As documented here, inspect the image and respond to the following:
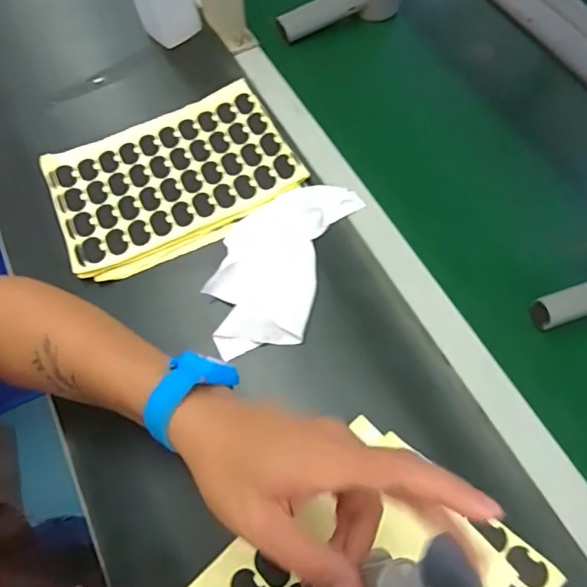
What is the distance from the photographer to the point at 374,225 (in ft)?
1.552

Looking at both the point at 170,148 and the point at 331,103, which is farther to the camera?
the point at 331,103

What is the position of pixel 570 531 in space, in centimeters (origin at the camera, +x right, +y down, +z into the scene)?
(19.6, 16.8, 34.6)

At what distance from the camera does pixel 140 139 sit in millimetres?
520

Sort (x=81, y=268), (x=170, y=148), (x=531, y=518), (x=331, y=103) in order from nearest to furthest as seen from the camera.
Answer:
(x=531, y=518)
(x=81, y=268)
(x=170, y=148)
(x=331, y=103)

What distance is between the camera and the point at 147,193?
19.31 inches

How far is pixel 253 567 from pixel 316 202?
0.305m

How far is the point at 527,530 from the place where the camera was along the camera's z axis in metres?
0.355

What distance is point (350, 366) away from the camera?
1.366 feet

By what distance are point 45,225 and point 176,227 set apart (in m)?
0.396

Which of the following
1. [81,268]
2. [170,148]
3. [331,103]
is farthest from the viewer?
[331,103]

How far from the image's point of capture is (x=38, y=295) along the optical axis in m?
0.338

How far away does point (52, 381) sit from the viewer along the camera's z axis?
1.051ft

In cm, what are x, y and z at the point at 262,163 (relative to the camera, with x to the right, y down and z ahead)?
(-3.1, -13.1, 49.4)

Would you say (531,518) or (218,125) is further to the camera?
(218,125)

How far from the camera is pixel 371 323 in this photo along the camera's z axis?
41.8 centimetres

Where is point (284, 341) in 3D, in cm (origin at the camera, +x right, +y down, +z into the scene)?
(-0.8, 4.1, 42.5)

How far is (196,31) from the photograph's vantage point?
0.587 metres

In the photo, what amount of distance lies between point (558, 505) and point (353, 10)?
1.825ft

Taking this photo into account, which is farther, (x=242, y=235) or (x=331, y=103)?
(x=331, y=103)

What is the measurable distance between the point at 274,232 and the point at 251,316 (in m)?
0.082

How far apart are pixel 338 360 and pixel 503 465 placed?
0.491ft

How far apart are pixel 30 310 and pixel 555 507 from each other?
389 millimetres
